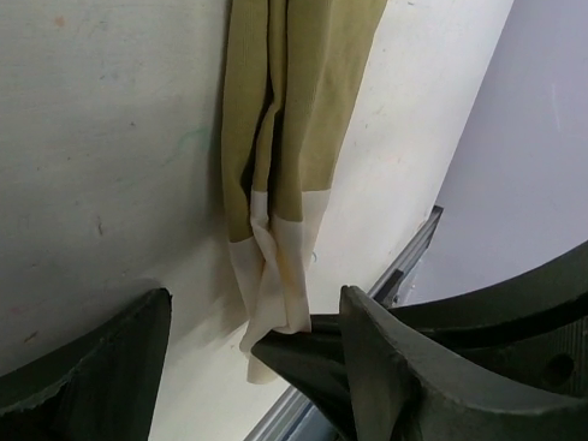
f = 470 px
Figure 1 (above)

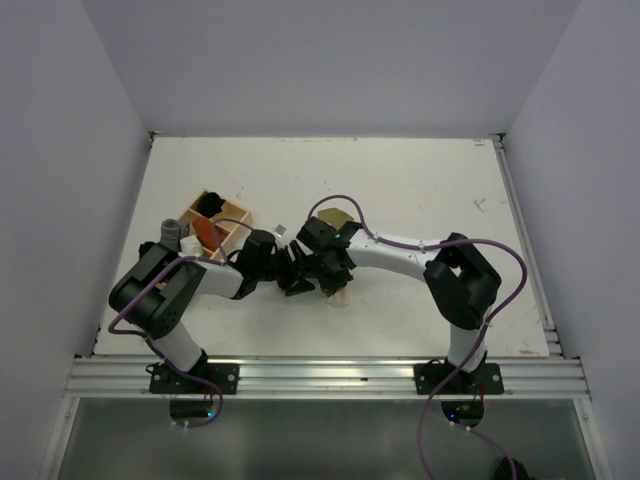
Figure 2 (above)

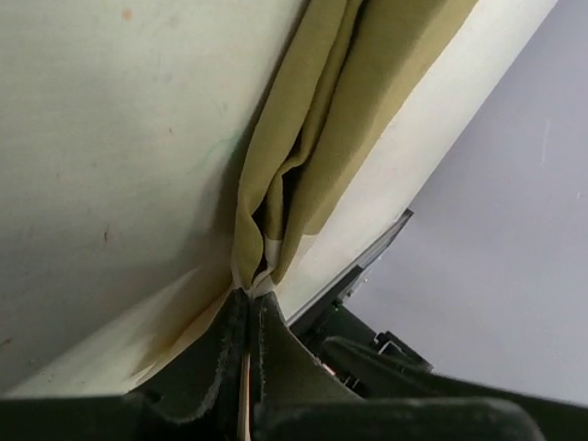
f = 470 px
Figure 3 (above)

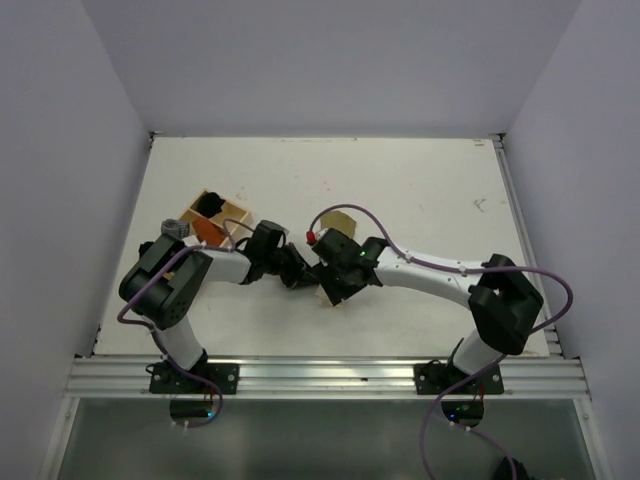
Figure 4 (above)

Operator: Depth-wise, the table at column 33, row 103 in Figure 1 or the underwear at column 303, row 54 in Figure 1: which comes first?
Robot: The table.
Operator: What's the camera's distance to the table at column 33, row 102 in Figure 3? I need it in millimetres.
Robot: ~63 mm.
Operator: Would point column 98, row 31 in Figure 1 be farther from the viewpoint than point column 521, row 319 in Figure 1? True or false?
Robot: False.
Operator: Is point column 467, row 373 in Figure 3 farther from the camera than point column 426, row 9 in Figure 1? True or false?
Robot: True.
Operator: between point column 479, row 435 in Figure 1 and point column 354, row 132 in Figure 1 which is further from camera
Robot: Point column 354, row 132 in Figure 1.
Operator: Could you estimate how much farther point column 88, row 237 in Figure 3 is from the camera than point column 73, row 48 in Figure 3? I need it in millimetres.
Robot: ~31 mm.
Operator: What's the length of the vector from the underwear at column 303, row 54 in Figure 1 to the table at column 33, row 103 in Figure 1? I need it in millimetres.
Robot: ~74 mm.
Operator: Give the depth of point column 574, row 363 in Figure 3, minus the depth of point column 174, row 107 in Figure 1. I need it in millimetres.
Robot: 560 mm.
